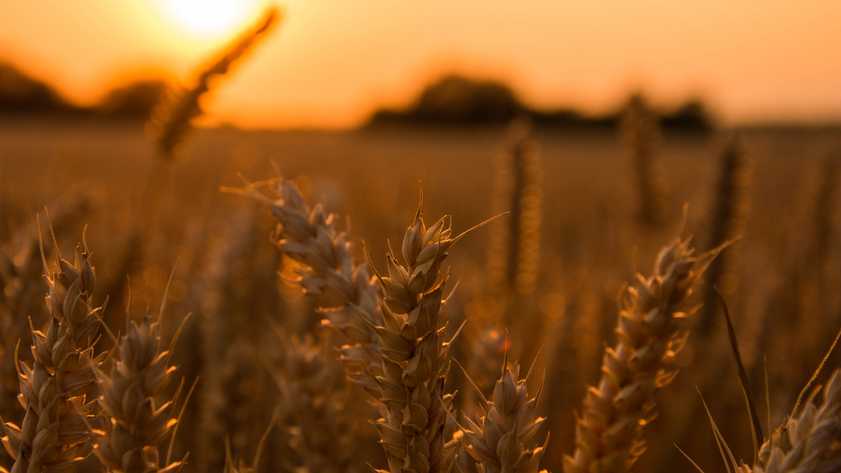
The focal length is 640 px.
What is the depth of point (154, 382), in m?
0.14
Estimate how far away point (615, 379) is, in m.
0.18
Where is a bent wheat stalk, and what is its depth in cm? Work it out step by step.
Position in the image: (328, 275)
Edges: (274, 179), (378, 395)
Size in pixels = sqrt((378 - 274)^2 + (395 - 179)^2) = 240 px
Physical size: about 6.3 cm
Distance from the camera = focal length * physical size / size in pixels = 640 * 6.3 / 240 = 16.8 cm
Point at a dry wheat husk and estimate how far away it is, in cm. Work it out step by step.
Position in the image: (636, 364)
Edges: (592, 471), (686, 242)
Size in pixels = sqrt((686 - 592)^2 + (471 - 242)^2) = 248 px
Physical size: about 7.1 cm
Distance from the camera = focal length * physical size / size in pixels = 640 * 7.1 / 248 = 18.3 cm
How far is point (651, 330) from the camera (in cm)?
17.8
